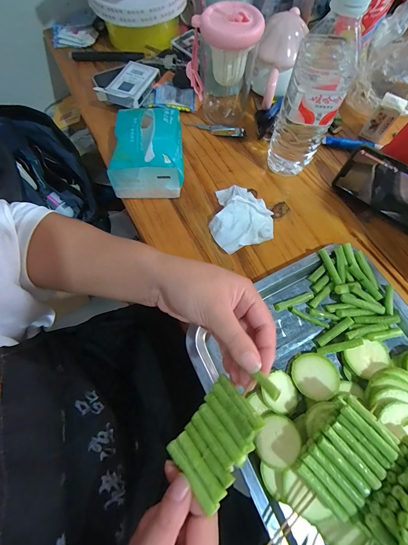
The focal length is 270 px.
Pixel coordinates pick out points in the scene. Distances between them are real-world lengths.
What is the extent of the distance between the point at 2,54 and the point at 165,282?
31.45 inches

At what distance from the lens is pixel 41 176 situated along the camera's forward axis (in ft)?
2.206

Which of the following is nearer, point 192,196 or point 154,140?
point 154,140

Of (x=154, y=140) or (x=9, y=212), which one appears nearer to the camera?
(x=9, y=212)

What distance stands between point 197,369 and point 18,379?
0.528ft

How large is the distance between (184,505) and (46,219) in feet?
0.907

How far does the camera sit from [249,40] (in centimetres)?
31.0

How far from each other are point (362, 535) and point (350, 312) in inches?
7.59

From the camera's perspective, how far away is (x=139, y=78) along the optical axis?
0.428 metres

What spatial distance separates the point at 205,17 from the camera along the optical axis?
304mm

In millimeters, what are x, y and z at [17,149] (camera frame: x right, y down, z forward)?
(-460, -308, 641)

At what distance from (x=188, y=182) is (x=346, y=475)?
0.371 m

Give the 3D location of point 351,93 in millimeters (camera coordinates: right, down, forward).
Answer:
(257, -313, 433)

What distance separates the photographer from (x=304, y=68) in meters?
0.255

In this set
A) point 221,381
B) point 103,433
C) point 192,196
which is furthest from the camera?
point 192,196

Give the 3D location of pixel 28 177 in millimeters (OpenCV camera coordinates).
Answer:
(-451, -250, 678)

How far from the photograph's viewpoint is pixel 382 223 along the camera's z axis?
14.76 inches

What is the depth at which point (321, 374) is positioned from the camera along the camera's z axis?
30.5cm

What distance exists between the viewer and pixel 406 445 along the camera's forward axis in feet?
0.832

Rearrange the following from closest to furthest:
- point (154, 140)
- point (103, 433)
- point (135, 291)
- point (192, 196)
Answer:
1. point (135, 291)
2. point (103, 433)
3. point (154, 140)
4. point (192, 196)

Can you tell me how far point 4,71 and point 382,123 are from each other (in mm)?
860

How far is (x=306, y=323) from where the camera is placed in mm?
335

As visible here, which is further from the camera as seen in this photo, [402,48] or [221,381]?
[402,48]
